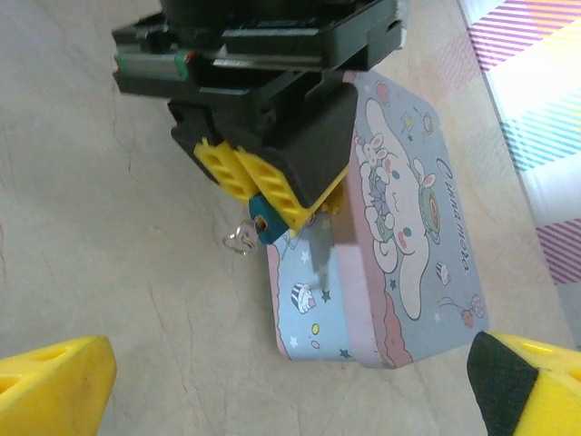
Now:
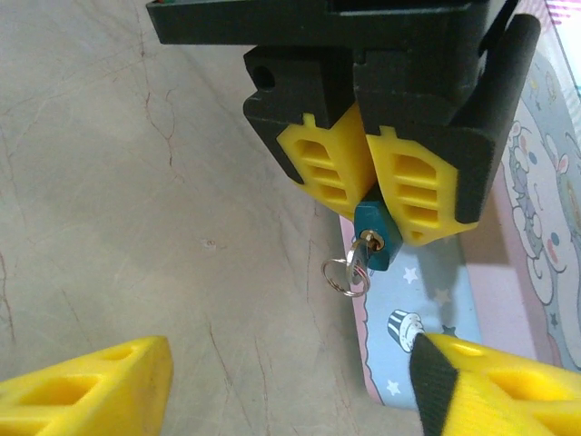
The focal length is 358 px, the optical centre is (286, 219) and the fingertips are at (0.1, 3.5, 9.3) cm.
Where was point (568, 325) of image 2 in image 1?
[407, 289]
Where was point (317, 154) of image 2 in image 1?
[217, 163]
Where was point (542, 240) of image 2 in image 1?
[393, 231]
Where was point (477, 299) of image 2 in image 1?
[340, 270]
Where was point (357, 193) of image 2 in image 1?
[249, 190]
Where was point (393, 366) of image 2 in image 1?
[294, 325]
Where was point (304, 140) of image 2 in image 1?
[208, 154]
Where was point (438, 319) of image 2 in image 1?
[320, 286]
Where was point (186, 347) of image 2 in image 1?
[131, 301]
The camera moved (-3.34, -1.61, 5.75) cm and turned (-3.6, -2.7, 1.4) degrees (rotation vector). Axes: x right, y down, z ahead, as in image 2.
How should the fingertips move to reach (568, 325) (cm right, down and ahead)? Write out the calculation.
Same point in image 1: (407, 289)
Lens distortion: small
With the camera's turn undone = (407, 289) rotated by (3.6, 2.7, -1.4) degrees = (426, 264)
Parallax in x = 426 − 568 = -142 px
Pixels from centre = 426 − 286 = 140 px
Depth = (focal length × move right − pixels from centre × move ahead) ÷ parallax = (358 × (-3.34) − 140 × 5.75) ÷ (-142) = (-1195.72 − 805) ÷ (-142) = -2000.72 ÷ (-142) = 14.1 cm
Right of the camera ≈ 11.3 cm
Down from the camera ≈ 4.2 cm
From the fingertips = (right, down, depth) − fingertips = (11.3, 4.2, 14.1) − (0.1, 3.5, 9.3) = (11.2, 0.7, 4.8) cm
Would the fingertips close on that exact spot? no
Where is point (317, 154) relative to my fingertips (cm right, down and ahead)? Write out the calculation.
Same point in image 1: (217, 163)
Lens distortion: small
With the camera's turn undone = (217, 163) rotated by (3.6, 2.7, -1.4) degrees = (232, 142)
Parallax in x = 232 − 317 = -85 px
Pixels from centre = 232 − 286 = -54 px
Depth = (focal length × move right − pixels from centre × move ahead) ÷ parallax = (358 × (-3.34) − (-54) × 5.75) ÷ (-85) = (-1195.72 − (-310.5)) ÷ (-85) = -885.22 ÷ (-85) = 10.4 cm
Right of the camera = (x − centre x) × depth ÷ focal length = (317 − 286) × 10.4 ÷ 358 = 0.9 cm
Down from the camera = (y − centre y) × depth ÷ focal length = (154 − 219) × 10.4 ÷ 358 = -1.9 cm
From the fingertips = (right, down, depth) − fingertips = (0.9, -1.9, 10.4) − (0.1, 3.5, 9.3) = (0.8, -5.4, 1.1) cm
Would the fingertips close on that exact spot? no
